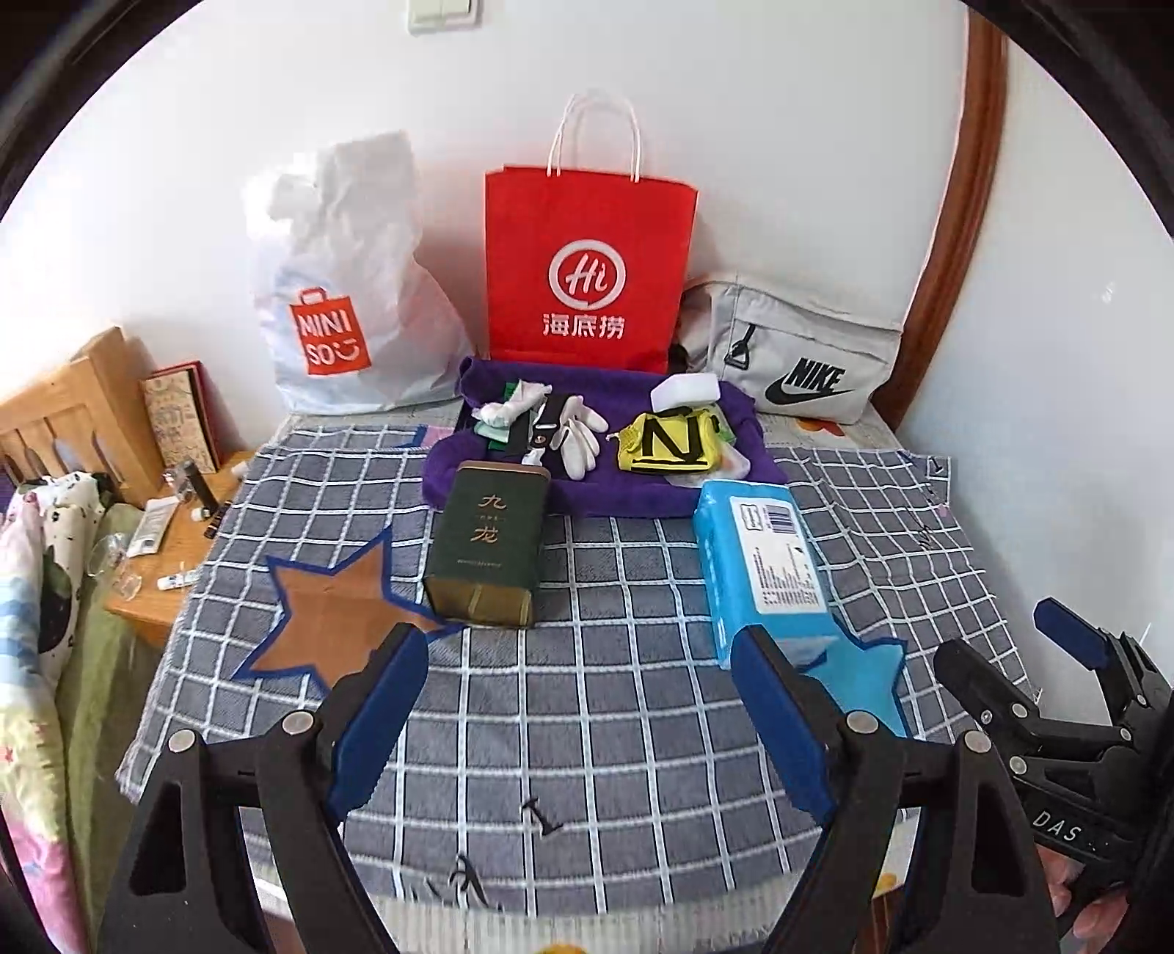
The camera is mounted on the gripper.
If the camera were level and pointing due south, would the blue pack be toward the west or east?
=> west
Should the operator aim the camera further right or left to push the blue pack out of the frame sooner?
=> left
